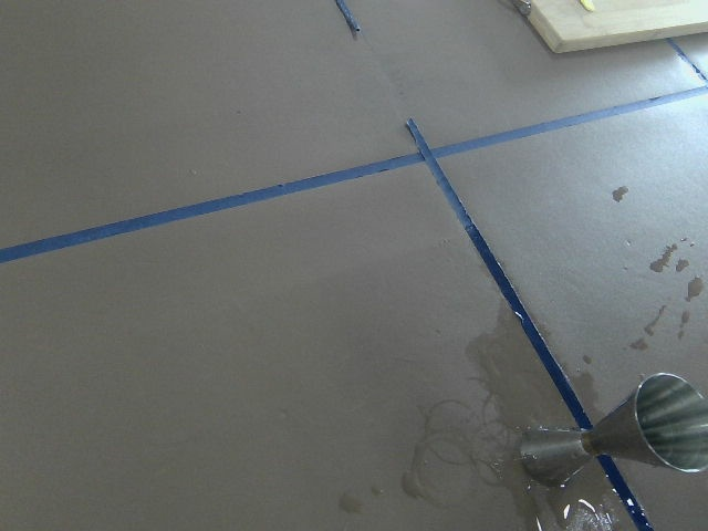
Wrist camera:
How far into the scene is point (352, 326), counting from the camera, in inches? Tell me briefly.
14.2 in or so.
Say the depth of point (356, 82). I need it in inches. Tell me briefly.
About 18.5 in.
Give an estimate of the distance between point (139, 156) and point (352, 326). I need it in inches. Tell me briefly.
About 8.0 in apart.
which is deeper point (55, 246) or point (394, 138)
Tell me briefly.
Point (394, 138), I'd say.
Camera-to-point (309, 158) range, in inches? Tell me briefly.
Roughly 16.5 in.
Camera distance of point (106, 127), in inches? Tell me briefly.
Looks like 15.4 in.
